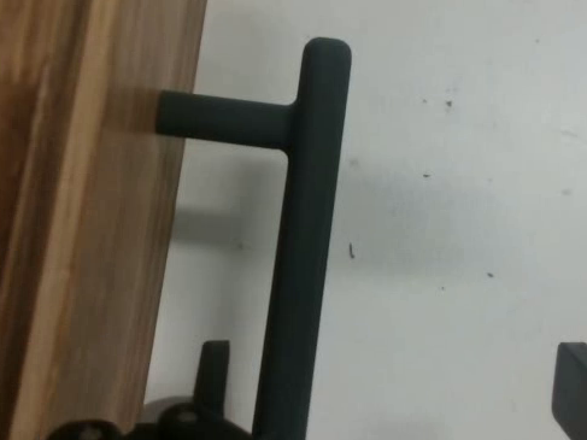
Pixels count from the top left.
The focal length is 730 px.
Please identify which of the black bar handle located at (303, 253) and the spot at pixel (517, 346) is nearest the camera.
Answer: Looks like the black bar handle located at (303, 253).
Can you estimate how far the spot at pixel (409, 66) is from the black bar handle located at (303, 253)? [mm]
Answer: ~121 mm
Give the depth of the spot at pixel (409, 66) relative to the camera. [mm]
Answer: 300 mm from the camera.
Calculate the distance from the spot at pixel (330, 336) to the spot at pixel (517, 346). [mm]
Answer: Around 70 mm, point to point.
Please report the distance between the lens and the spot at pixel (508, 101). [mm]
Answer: 297 mm, roughly.
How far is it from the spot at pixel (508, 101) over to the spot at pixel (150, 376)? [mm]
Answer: roughly 178 mm
